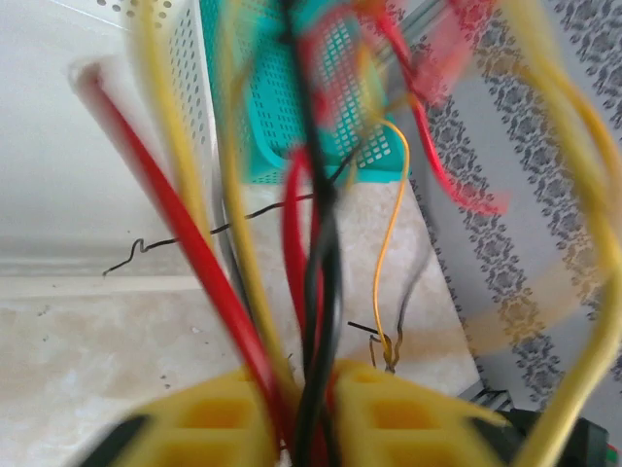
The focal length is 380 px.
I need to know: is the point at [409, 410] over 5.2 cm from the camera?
yep
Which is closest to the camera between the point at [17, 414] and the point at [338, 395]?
the point at [338, 395]
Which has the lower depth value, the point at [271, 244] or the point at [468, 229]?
the point at [271, 244]
